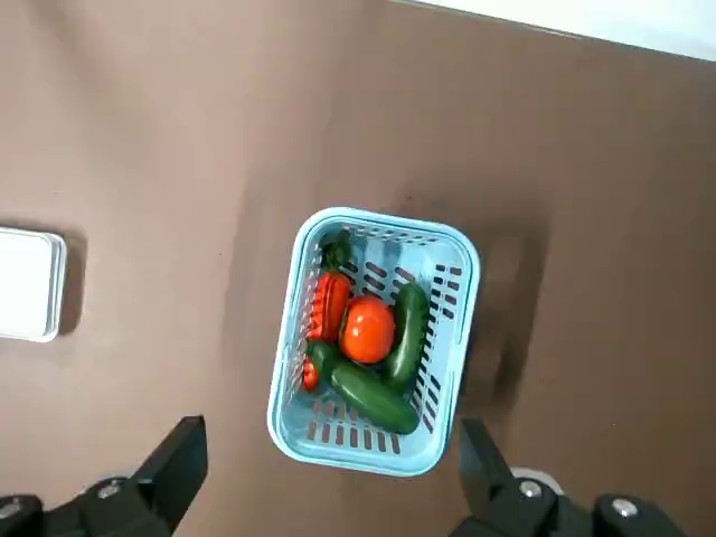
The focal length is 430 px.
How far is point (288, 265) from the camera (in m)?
0.601
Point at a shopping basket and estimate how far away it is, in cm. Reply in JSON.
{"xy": [449, 337], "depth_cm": 49.1}
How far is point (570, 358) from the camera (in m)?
0.619
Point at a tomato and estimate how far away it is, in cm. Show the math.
Position in the image: (367, 329)
Endpoints: (362, 363), (375, 296)
Apparent span = sqrt((375 - 362)**2 + (363 - 296)**2) = 68 px
Physical span ~ 8.6 cm
Depth = focal length * physical span / apparent span = 430 * 8.6 / 68 = 54.4 cm
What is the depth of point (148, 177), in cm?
59.0
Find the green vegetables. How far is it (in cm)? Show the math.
Position in the image: (369, 392)
Endpoints: (307, 349), (414, 430)
Apparent span = sqrt((414 - 307)**2 + (430 - 349)**2) = 134 px
Physical span ~ 16.6 cm
Depth = focal length * physical span / apparent span = 430 * 16.6 / 134 = 53.3 cm
